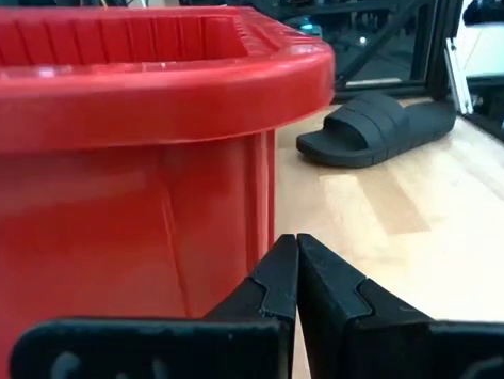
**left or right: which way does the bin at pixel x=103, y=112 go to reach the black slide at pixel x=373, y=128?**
right

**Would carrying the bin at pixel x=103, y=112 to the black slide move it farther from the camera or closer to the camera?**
farther

